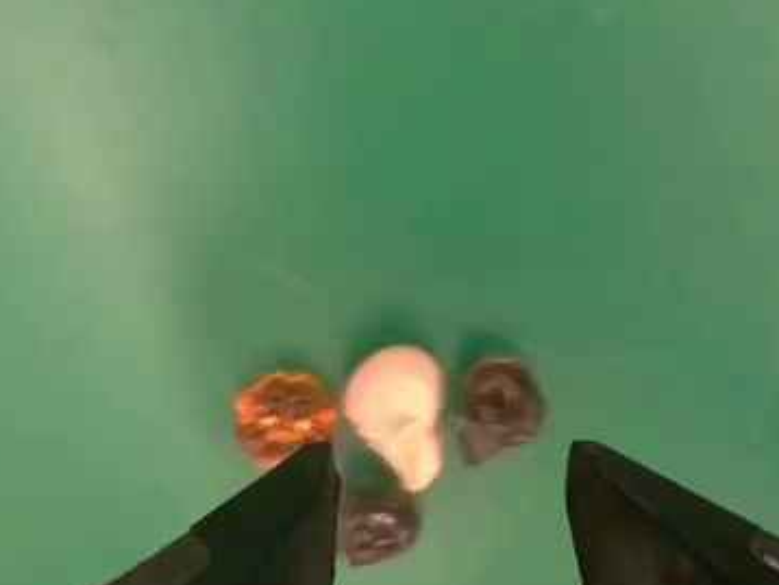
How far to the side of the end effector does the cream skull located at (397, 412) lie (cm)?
Left by 0.9 centimeters
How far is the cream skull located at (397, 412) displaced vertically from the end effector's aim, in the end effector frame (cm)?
Up by 0.4 centimeters
